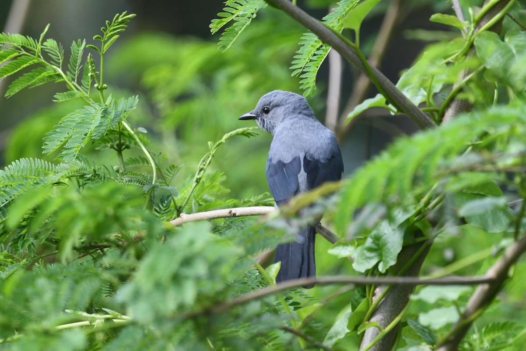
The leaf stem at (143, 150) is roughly 0.3 cm across.
